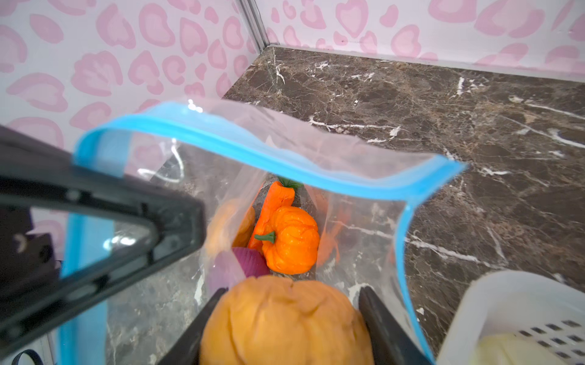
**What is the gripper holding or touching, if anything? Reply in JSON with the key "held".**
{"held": "a rounded orange object"}

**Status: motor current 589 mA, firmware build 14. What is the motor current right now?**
The motor current is 589 mA.

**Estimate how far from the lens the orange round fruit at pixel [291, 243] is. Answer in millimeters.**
238 millimetres.

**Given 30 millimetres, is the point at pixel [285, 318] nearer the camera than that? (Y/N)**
N.

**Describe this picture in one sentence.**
A dark gripper is at work by an open clear bag with a light blue rim that has toy-like vegetables in it, on a dark marbled surface beside a white basket.

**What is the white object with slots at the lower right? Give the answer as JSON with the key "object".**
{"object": "basket"}

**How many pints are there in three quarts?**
There are six pints in three quarts.

